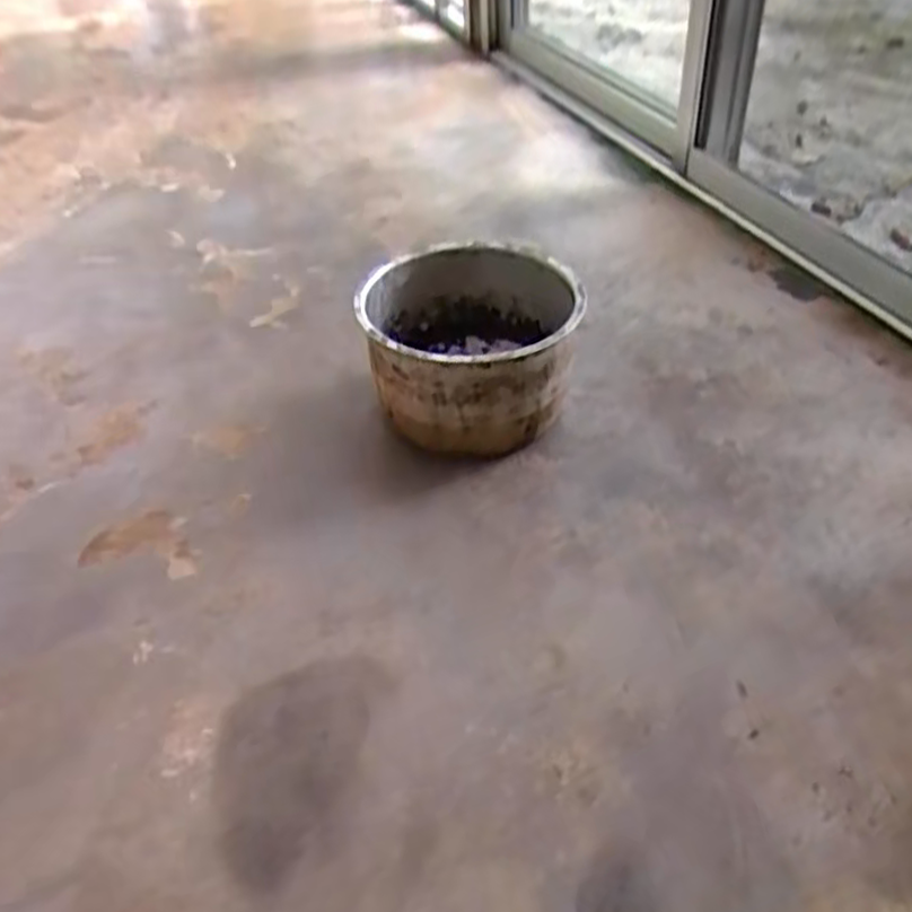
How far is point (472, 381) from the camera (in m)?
0.766
